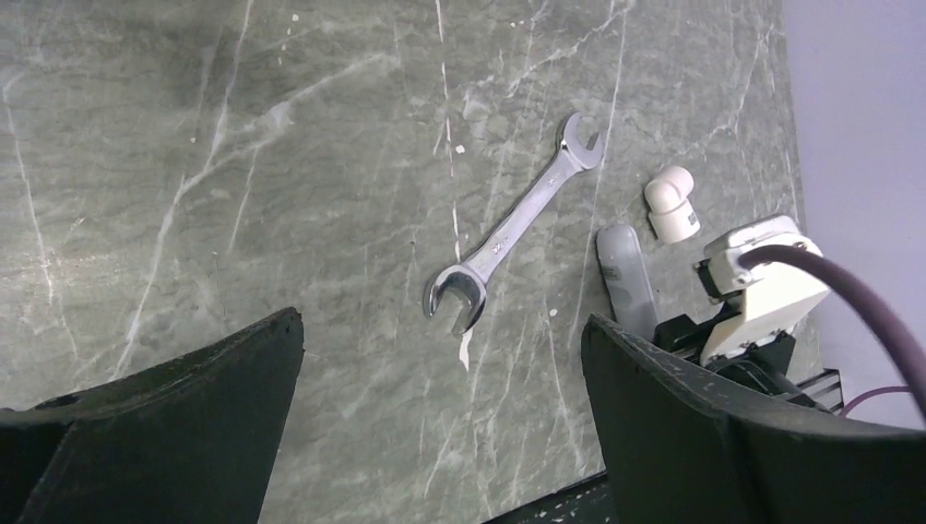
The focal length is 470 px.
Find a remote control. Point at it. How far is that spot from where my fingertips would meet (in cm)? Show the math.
Where the fingertips would meet: pixel (442, 320), depth: about 14.9 cm
Remote control: pixel (625, 273), depth: about 38.7 cm
Ahead = object depth - fingertip depth = 38.7 - 14.9 = 23.8 cm
Right of the fingertips: about 14.0 cm
Down from the fingertips: about -1.1 cm
Distance = sqrt(ahead^2 + right^2 + down^2) = sqrt(23.8^2 + 14.0^2 + (-1.1)^2) = 27.6 cm
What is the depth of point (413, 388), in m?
0.294
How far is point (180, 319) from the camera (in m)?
0.227
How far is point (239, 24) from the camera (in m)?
0.253
